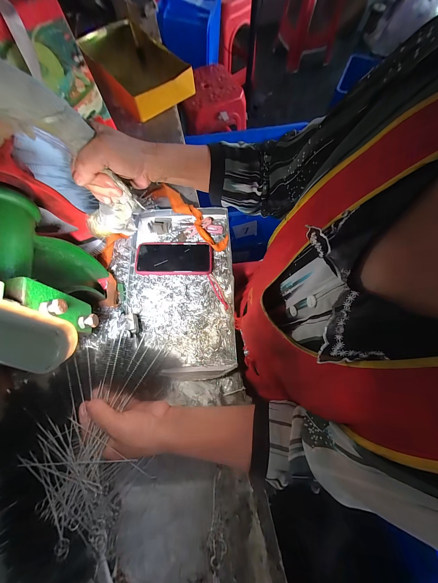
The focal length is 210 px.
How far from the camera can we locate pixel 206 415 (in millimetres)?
285

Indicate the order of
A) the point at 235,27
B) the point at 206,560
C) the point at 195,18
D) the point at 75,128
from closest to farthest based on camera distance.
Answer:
the point at 75,128 → the point at 206,560 → the point at 195,18 → the point at 235,27

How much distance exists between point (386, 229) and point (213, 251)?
356 millimetres

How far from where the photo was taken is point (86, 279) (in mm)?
406

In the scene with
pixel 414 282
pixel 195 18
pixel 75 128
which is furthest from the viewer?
pixel 195 18

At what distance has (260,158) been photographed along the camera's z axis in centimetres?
32.2

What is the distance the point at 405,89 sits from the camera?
171mm

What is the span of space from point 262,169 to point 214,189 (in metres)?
0.077

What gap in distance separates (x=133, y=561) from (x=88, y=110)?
89.2 centimetres

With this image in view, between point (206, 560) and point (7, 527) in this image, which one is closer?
point (7, 527)

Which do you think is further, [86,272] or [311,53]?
[311,53]

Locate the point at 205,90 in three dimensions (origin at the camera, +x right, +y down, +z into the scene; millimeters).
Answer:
(-59, -897, 955)

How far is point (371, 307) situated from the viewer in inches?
6.20

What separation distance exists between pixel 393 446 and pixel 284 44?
265.3 cm

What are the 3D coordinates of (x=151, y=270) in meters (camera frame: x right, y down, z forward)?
(-0.141, -0.043, 0.447)

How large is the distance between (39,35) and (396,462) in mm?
796

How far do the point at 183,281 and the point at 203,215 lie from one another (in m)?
0.171

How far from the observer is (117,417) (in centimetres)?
26.6

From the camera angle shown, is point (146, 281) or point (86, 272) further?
point (146, 281)

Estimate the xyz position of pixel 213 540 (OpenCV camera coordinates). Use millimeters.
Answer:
(-9, 378, 326)

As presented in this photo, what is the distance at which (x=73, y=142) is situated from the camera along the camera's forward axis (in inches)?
8.80

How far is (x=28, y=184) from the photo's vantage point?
10.38 inches

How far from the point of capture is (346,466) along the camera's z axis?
0.208 metres
